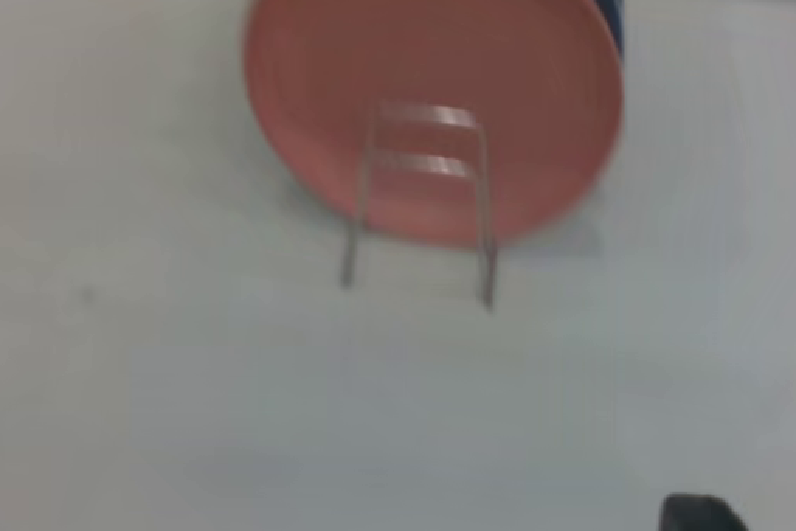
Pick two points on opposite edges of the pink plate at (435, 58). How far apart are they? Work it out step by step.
True span: about 20.0 cm
Edge pixels: (250, 95), (621, 95)
Span in the image = 621 - 250 = 371 px
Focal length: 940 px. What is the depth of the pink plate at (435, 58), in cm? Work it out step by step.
Depth = focal length * true span / span in the image = 940 * 20.0 / 371 = 50.7 cm
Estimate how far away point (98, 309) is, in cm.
54.4
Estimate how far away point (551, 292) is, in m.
0.561
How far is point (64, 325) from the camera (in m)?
0.538
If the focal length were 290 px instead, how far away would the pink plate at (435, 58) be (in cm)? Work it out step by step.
Depth = focal length * true span / span in the image = 290 * 20.0 / 371 = 15.6 cm
